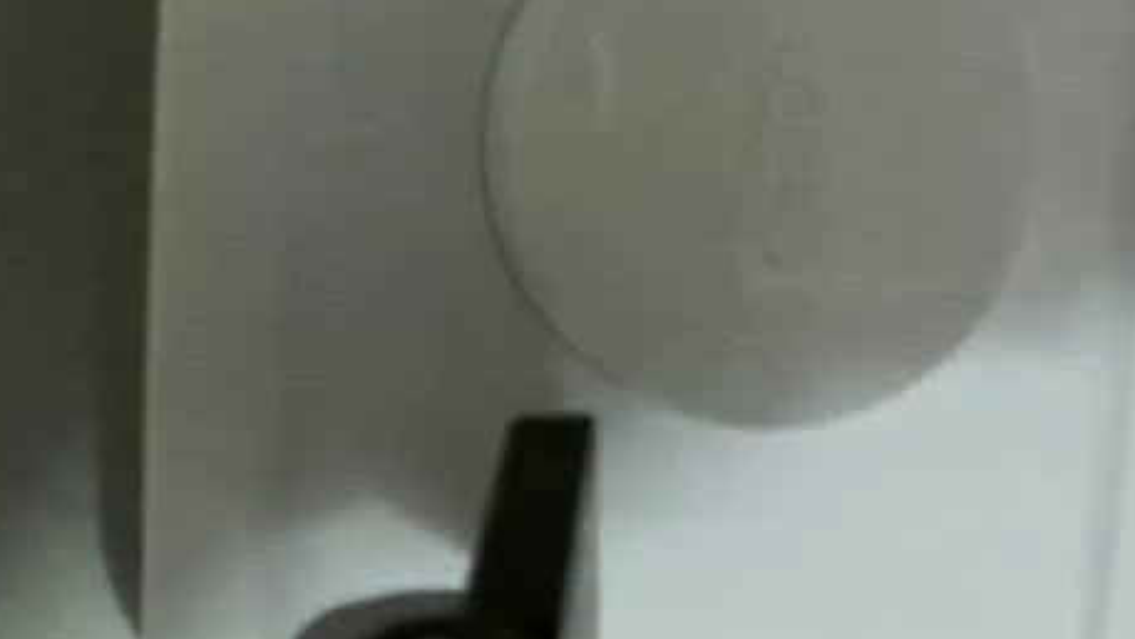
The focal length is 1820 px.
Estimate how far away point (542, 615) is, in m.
0.125
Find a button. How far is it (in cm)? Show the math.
Location: (766, 147)
Edge pixels: (486, 123), (1025, 172)
Size in the image = √((1025 - 486)² + (172 - 123)²) = 541 px
Actual size ≈ 5.3 cm
Distance from the camera = focal length · actual size / size in the image = 1820 · 5.3 / 541 = 17.8 cm
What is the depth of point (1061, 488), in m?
0.188
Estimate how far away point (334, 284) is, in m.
0.167
